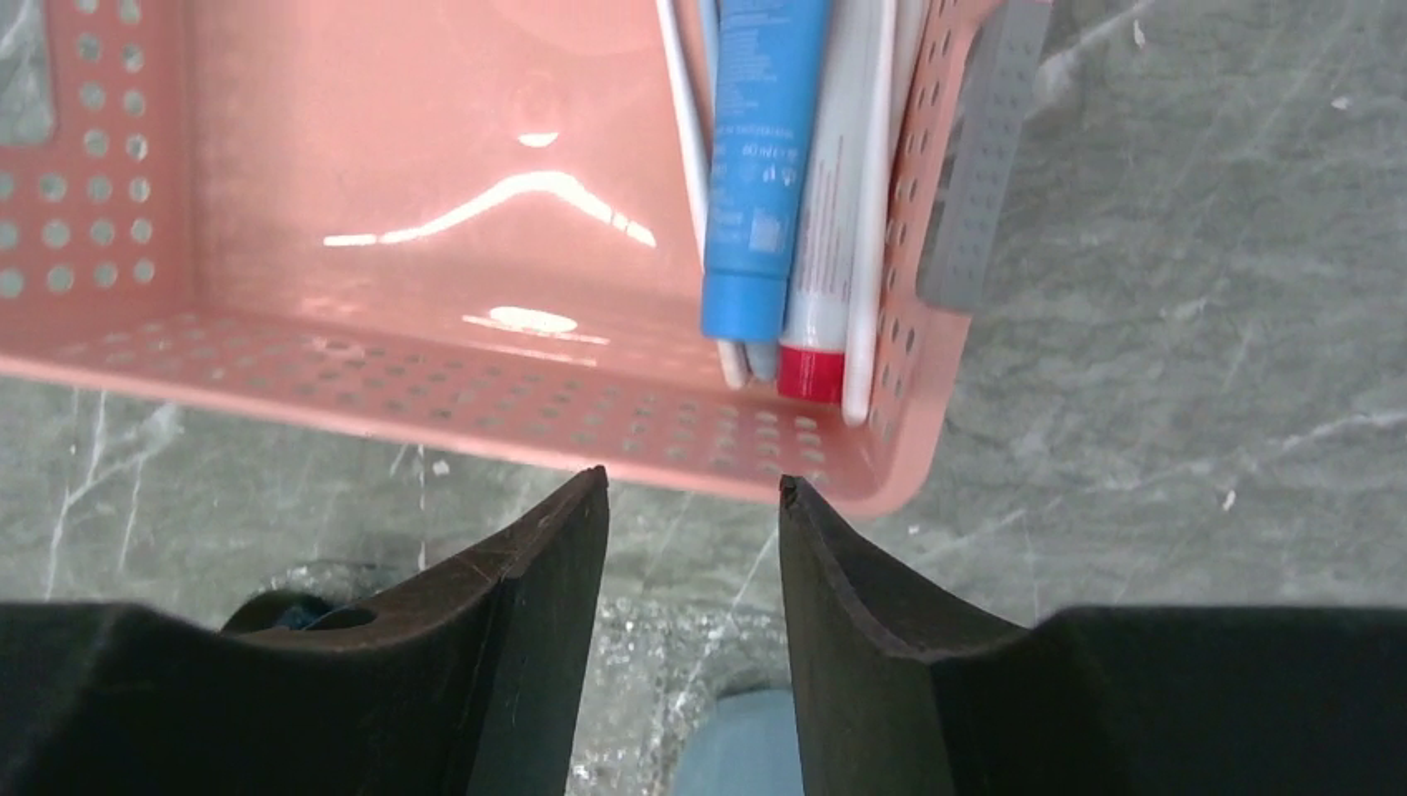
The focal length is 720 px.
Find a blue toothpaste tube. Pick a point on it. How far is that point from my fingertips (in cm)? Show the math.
Where the fingertips would meet: pixel (688, 485), depth ≈ 14.9 cm
Blue toothpaste tube: pixel (745, 282), depth ≈ 23.8 cm
Forward = object depth − fingertip depth = 23.8 − 14.9 = 8.9 cm
Right of the fingertips ≈ 1.5 cm
Down from the fingertips ≈ -5.6 cm
Total distance = √(forward² + right² + down²) = √(8.9² + 1.5² + (-5.6)²) = 10.6 cm
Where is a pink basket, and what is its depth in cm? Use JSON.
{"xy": [359, 244], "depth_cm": 28.2}
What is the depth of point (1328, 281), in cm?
27.1
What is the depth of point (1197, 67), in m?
0.25
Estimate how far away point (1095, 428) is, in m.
0.29
